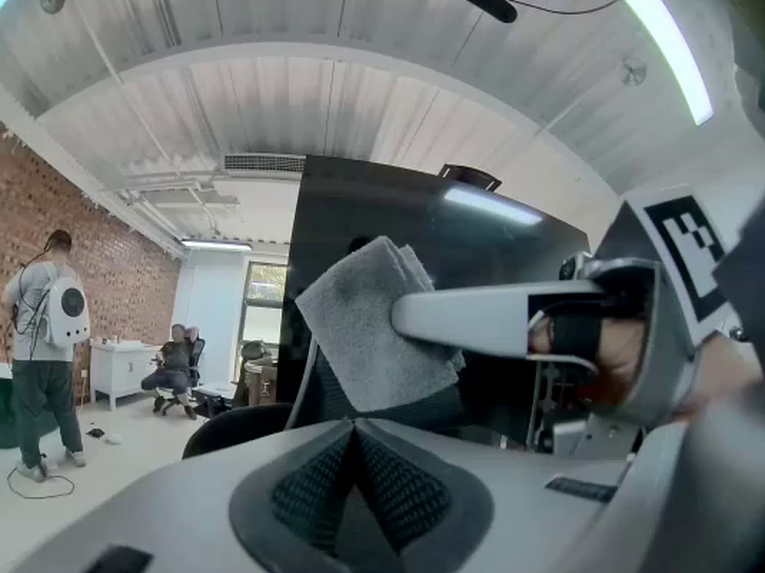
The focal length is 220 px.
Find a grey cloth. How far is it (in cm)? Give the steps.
Pixel: (381, 369)
Edge pixels: (344, 259), (421, 399)
Size in the image = √((421 - 344)² + (399 - 259)²) = 160 px
Actual size ≈ 10.0 cm
Depth = focal length × actual size / size in the image = 220 × 10.0 / 160 = 13.8 cm
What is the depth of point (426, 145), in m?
1.600
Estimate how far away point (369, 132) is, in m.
1.525
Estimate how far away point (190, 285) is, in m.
3.334
